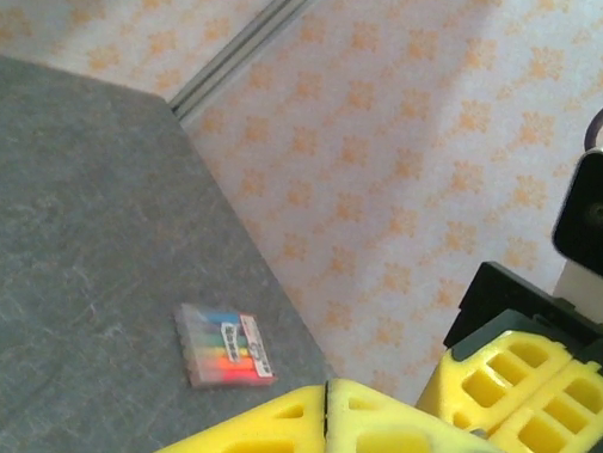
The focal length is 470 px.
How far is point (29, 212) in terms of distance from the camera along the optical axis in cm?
48.1

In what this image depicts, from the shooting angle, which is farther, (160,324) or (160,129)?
(160,129)

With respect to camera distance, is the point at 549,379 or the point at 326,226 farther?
the point at 326,226

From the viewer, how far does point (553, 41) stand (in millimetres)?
660

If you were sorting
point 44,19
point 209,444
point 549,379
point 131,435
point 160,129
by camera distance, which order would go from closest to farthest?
point 209,444, point 549,379, point 131,435, point 44,19, point 160,129

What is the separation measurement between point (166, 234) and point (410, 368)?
0.449 meters

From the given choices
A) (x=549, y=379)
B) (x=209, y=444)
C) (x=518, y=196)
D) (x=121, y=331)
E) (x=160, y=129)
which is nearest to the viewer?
(x=209, y=444)

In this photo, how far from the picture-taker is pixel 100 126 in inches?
25.96

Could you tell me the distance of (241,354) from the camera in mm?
577

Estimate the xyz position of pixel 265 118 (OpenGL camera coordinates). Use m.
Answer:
(-0.063, 0.192, -0.849)

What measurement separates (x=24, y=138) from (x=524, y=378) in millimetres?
566

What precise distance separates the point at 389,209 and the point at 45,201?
0.492m

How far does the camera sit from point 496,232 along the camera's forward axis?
70.8cm

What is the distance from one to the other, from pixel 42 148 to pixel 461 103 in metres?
0.576

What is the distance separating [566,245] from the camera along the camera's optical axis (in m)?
0.158

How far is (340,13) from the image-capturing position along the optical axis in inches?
30.70

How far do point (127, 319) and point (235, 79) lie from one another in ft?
1.709

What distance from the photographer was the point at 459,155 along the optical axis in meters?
0.722

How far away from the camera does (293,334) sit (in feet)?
2.399

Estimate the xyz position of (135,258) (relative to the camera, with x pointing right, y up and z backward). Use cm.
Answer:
(-19.4, -3.8, -56.0)

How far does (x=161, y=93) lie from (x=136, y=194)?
296mm

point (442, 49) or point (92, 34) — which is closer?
point (92, 34)

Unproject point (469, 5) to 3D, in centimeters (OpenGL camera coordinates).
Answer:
(25.7, 33.6, -70.1)
